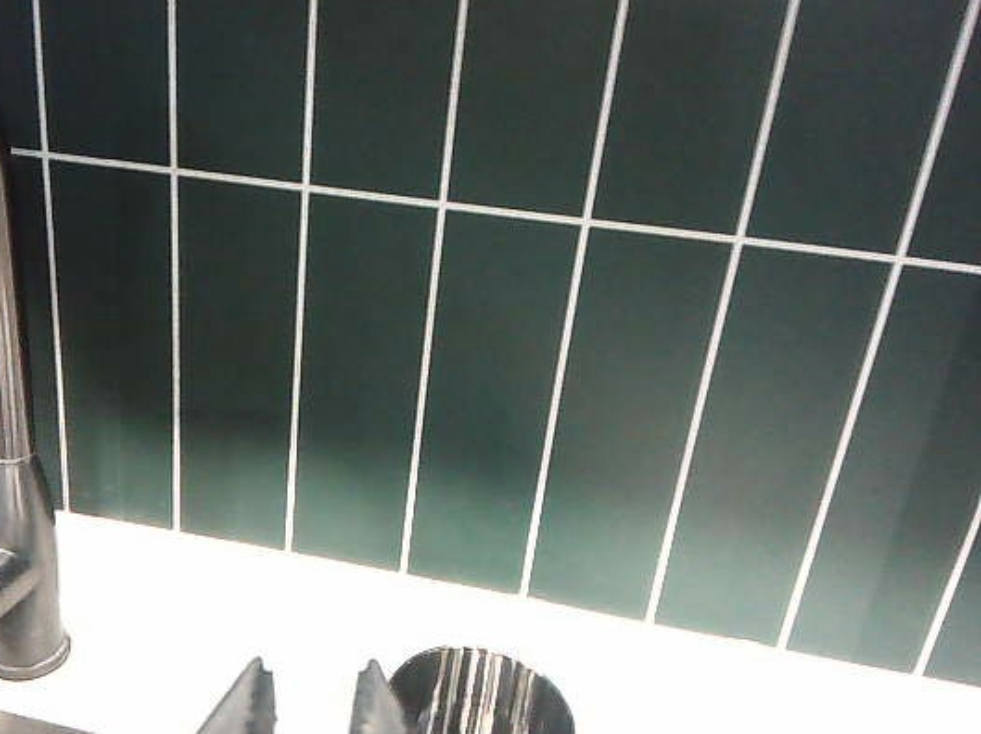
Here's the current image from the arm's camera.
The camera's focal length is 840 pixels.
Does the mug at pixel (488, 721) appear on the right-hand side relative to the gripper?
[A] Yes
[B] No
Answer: [A] Yes
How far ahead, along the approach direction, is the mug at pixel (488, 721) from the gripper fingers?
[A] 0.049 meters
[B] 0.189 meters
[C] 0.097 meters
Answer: [B] 0.189 meters
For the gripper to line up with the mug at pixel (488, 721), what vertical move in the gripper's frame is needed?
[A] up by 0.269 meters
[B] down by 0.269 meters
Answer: [B] down by 0.269 meters
